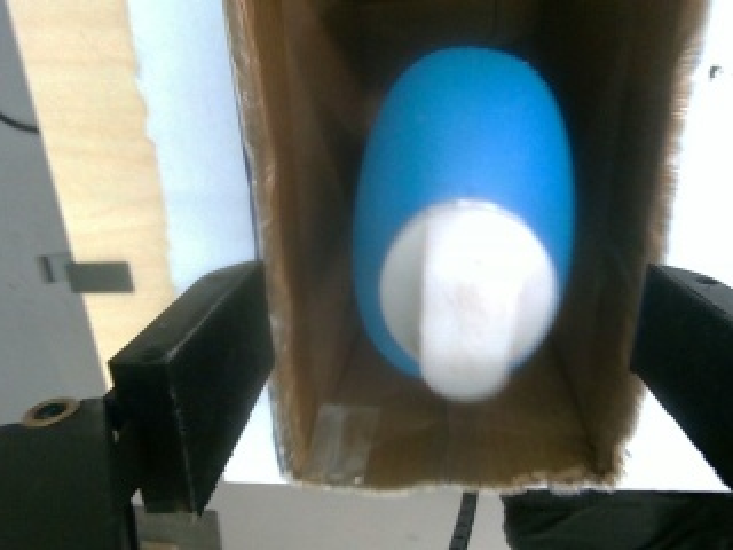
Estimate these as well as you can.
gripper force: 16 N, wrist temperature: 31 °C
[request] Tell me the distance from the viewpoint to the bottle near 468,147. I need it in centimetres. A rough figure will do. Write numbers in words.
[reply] eleven centimetres
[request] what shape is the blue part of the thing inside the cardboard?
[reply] it's a rounded oval.
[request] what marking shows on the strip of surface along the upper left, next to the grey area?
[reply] light wood grain
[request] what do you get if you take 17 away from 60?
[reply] 43
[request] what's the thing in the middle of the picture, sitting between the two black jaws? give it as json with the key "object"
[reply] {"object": "bottle with a white top"}
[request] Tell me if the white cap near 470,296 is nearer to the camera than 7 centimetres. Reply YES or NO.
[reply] NO
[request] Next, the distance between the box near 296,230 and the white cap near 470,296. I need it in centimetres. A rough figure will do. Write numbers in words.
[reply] five centimetres
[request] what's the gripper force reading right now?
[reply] 16 N
